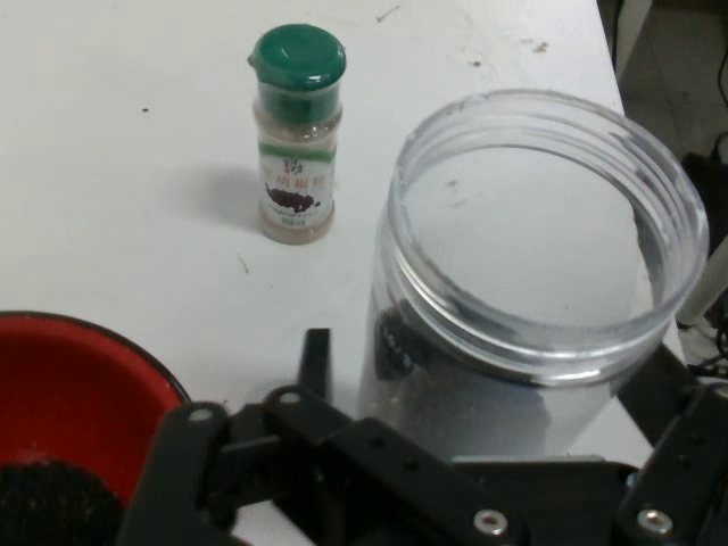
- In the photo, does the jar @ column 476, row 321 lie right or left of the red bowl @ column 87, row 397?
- right
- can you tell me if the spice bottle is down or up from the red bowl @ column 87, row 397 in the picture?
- up
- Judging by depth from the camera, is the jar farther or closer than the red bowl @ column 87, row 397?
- closer
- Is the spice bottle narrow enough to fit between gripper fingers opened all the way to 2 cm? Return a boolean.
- false
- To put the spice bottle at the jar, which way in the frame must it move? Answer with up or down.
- down
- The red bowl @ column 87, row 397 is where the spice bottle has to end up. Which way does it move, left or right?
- left
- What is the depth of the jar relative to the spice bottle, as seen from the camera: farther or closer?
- closer
